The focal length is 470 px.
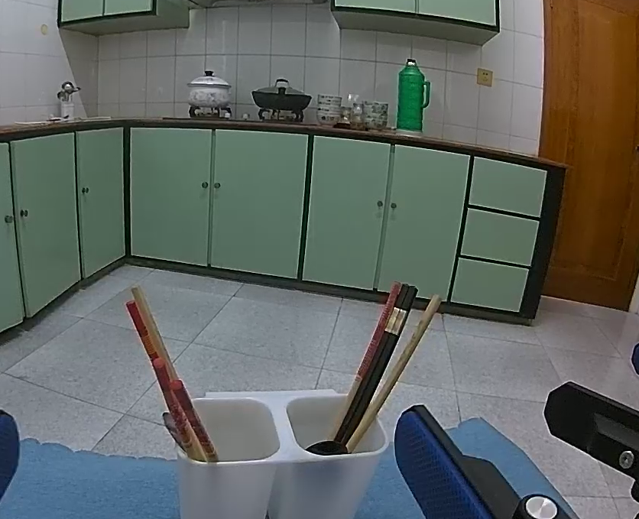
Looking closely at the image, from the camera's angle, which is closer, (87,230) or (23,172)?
(23,172)

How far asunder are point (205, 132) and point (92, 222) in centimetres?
68.2

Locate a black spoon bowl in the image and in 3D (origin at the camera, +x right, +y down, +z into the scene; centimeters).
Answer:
(329, 448), at (1.1, 13.1, 31.1)

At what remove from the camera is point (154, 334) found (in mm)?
257

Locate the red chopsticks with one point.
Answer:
(163, 375)

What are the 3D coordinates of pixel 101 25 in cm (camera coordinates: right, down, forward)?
(-118.0, -138.3, 225.1)

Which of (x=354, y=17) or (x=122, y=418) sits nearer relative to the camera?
(x=122, y=418)

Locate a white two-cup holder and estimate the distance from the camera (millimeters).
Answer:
(279, 475), 298 millimeters

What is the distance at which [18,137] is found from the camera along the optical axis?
1.379 metres

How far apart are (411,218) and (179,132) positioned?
1165 mm

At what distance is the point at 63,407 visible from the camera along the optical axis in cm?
116.9

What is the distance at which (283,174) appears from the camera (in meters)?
2.127

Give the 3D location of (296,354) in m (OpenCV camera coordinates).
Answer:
(-0.077, 0.345, 1.694)

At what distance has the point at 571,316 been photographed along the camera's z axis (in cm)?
237.6

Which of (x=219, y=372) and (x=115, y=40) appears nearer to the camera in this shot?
(x=219, y=372)

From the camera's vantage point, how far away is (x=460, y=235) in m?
2.081

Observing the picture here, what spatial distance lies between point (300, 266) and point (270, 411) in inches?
75.57

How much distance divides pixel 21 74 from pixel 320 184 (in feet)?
5.379

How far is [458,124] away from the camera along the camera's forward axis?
8.057 feet

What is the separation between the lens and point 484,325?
6.953 ft
